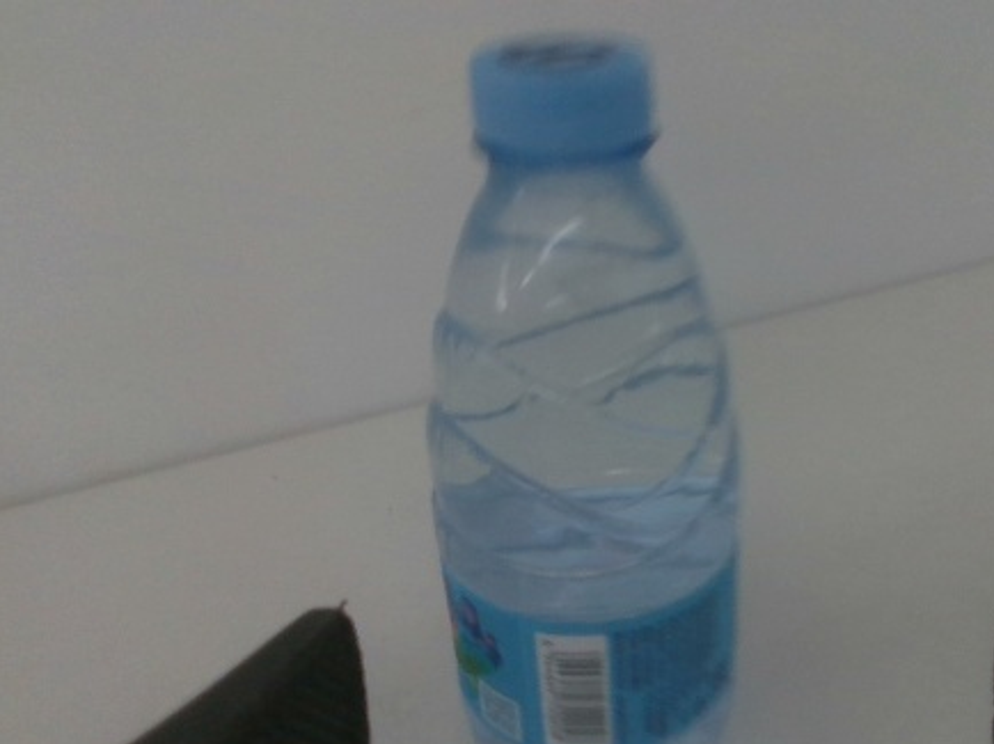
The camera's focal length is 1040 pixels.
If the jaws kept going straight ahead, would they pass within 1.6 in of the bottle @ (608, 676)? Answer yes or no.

No.

